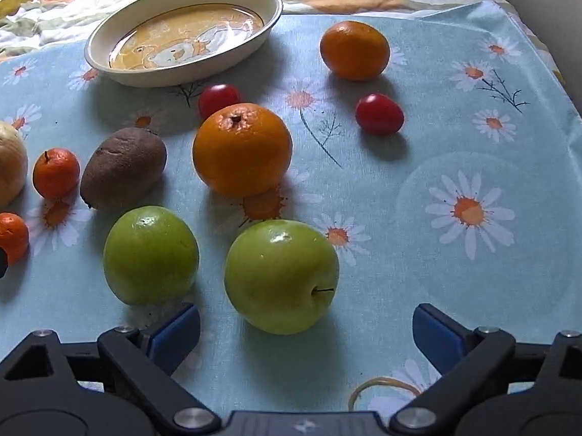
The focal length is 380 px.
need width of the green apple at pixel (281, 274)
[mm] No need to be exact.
52
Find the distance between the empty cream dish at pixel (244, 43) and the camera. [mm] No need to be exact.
280
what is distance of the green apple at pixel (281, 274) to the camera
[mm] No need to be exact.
160
